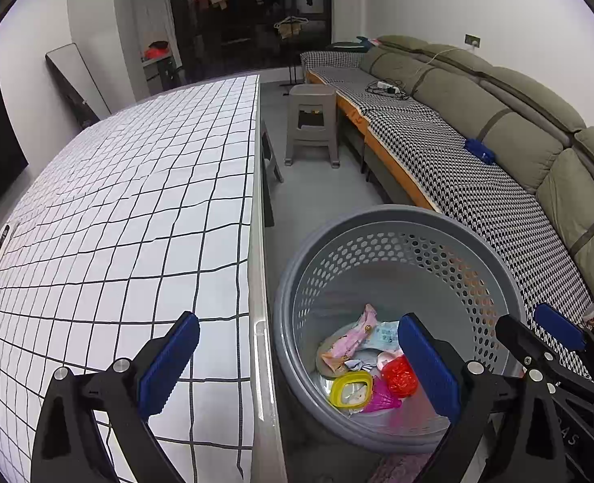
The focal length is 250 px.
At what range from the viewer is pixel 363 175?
1.529m

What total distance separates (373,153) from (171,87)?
279.8 cm

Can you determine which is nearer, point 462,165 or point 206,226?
point 206,226

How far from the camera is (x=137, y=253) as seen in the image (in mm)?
223

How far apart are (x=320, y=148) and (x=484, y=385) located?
1.868 m

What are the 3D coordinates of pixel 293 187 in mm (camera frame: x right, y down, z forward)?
(-23, -329, 1480)

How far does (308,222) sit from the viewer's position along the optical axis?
1.268 m

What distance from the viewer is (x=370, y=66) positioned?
6.409 ft

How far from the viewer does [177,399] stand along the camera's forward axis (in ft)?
0.435

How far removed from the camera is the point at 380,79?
70.93 inches

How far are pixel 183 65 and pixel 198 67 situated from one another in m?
0.230

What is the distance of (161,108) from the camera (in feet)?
1.947

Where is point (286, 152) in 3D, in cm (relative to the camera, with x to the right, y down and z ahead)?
(-7.2, -61.4, 163.2)

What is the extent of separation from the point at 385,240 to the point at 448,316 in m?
0.152

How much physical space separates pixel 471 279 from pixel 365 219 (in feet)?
0.529

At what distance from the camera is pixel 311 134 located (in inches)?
59.40

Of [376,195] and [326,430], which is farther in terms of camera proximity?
[376,195]

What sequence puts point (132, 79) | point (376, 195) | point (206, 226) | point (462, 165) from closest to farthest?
point (206, 226), point (462, 165), point (376, 195), point (132, 79)

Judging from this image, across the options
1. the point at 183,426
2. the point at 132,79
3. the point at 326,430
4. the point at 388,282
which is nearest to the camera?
the point at 183,426

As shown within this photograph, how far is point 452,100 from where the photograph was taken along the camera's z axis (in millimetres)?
1084

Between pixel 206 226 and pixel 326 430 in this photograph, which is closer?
pixel 326 430

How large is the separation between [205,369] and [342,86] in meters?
1.915

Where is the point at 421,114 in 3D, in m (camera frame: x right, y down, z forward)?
(0.725, -0.744, 1.189)
